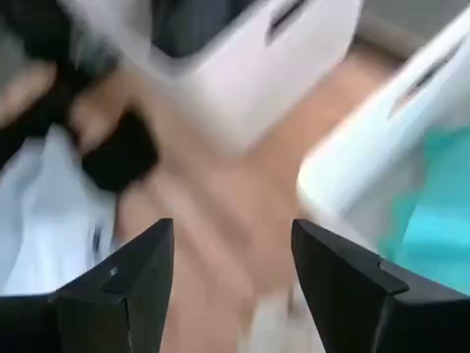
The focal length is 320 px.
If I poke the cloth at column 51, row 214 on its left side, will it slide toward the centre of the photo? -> Yes
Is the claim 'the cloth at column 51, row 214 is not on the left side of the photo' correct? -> No
